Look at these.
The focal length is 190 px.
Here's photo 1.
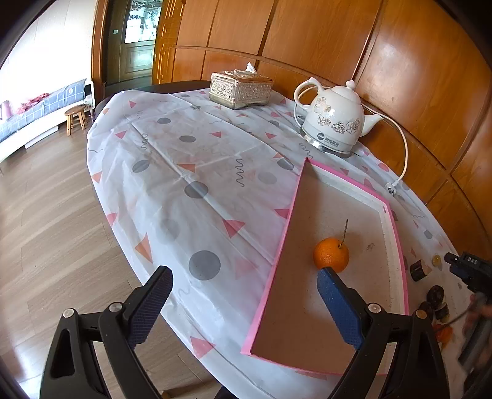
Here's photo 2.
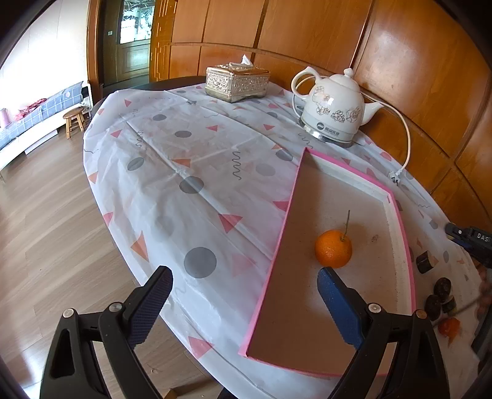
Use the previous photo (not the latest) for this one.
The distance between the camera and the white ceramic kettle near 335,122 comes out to 14.1 inches.
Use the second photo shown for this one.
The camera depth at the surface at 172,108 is 14.9 inches.
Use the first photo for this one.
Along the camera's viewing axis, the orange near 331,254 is 6.9 inches out.
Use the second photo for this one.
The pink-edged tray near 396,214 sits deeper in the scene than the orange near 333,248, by 2.7 inches.
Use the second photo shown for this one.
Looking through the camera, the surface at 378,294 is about 6.6 inches away.
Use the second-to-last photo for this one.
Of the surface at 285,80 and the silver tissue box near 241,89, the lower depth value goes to the silver tissue box near 241,89.
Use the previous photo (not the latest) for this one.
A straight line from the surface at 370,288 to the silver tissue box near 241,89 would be 20.7 inches long.
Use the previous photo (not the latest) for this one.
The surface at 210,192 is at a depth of 9.3 inches.
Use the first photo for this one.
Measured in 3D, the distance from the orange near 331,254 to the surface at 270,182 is 5.8 inches.
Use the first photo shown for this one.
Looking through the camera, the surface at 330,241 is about 7.2 inches away.
